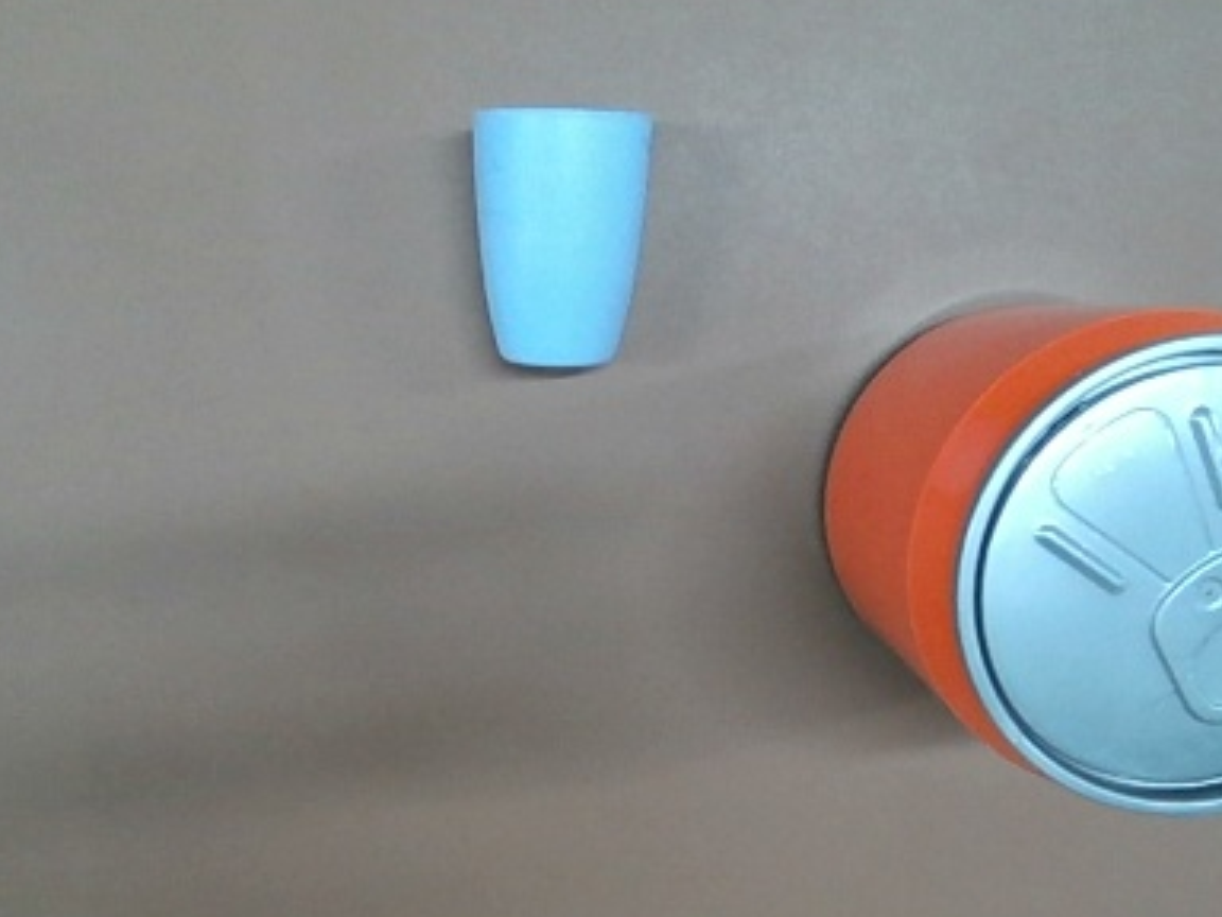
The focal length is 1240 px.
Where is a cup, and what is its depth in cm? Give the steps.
Location: (561, 173)
Edges: (563, 109), (563, 367)
Span in pixels = 367 - 109 = 258 px
True span ~ 10.8 cm
Depth = focal length * true span / span in pixels = 1240 * 10.8 / 258 = 51.9 cm
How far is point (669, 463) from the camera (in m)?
0.605
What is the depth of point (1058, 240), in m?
0.573
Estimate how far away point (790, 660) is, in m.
0.629
